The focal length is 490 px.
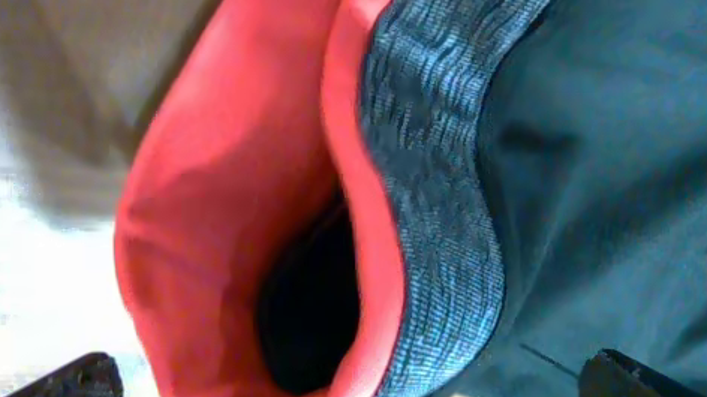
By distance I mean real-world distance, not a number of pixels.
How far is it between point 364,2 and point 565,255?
105 mm

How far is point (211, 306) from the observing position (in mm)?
110

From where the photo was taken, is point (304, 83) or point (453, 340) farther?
point (304, 83)

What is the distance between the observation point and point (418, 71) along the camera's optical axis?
0.385 ft

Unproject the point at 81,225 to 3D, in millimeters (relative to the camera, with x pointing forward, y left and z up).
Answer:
(123, 69, -7)

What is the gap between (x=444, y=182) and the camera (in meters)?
0.108

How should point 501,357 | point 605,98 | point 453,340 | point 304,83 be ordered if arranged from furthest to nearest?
point 501,357, point 605,98, point 304,83, point 453,340

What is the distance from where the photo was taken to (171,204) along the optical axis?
0.355ft

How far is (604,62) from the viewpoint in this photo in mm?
134

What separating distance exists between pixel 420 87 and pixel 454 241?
0.041m

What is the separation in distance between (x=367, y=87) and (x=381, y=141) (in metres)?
0.015

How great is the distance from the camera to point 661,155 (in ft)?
0.508

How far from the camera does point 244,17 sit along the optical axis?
0.348 ft

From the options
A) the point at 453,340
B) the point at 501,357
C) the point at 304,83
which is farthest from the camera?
the point at 501,357

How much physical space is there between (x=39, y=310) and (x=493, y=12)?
5.48 inches

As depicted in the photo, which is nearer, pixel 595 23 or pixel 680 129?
pixel 595 23

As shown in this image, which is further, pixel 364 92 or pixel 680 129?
pixel 680 129

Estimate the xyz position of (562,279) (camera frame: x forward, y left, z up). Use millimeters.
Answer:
(162, -70, -27)

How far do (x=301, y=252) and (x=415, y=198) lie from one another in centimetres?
4.3

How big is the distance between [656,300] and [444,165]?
13.4 centimetres

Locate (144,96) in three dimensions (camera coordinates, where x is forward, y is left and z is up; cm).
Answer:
(11.5, 4.9, 2.4)

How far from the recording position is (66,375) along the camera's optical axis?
7.9 centimetres

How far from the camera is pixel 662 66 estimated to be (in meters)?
0.138
